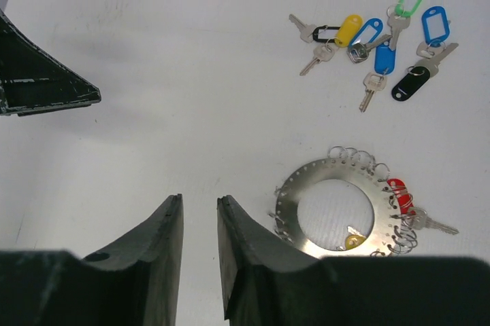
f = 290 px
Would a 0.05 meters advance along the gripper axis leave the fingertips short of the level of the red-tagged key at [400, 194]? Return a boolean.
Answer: True
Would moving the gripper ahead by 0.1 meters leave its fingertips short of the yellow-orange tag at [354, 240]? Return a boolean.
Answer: False
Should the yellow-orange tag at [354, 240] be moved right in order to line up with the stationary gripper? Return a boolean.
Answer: False
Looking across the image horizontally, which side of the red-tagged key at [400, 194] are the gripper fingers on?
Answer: left
